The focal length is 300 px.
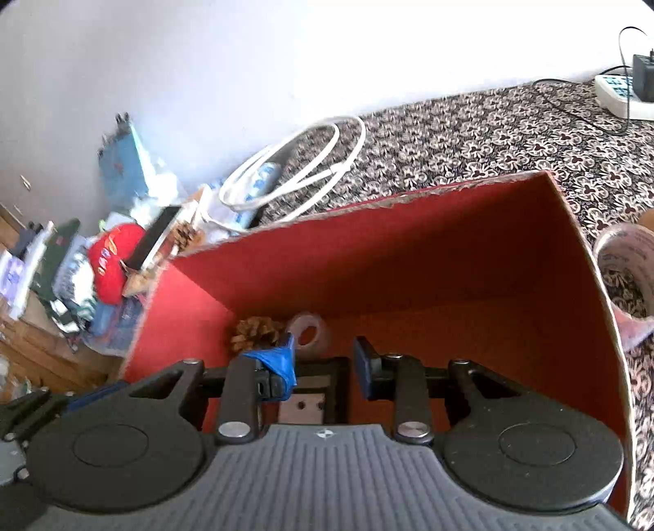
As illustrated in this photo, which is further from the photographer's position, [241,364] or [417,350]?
[417,350]

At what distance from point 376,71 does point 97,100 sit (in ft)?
2.309

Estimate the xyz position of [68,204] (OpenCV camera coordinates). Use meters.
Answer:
(-1.091, -0.265, 0.922)

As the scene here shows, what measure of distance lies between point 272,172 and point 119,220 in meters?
0.426

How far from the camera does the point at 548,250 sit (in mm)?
146

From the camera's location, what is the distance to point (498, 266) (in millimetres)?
185

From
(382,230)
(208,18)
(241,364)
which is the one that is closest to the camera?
(241,364)

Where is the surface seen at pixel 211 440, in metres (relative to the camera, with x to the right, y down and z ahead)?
(-0.023, 0.036, 0.052)

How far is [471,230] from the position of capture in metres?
0.165

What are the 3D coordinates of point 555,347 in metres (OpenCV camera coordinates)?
(0.144, 0.051, 0.148)

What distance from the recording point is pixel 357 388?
22.9 cm

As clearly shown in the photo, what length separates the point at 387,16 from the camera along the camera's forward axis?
35.3cm

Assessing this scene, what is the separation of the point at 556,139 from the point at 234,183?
1.824ft

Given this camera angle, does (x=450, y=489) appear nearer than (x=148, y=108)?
Yes

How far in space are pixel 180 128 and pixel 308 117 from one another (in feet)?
1.017

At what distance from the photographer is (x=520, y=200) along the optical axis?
139mm

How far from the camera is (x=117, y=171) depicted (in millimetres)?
652

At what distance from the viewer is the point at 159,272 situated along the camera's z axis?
232 millimetres

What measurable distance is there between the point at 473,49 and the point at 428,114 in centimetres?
14.8

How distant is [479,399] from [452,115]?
0.450 m

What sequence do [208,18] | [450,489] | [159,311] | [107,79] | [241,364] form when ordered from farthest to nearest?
[107,79], [208,18], [159,311], [241,364], [450,489]

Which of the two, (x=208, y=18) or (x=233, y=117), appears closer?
(x=208, y=18)

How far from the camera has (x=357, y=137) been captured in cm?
46.2
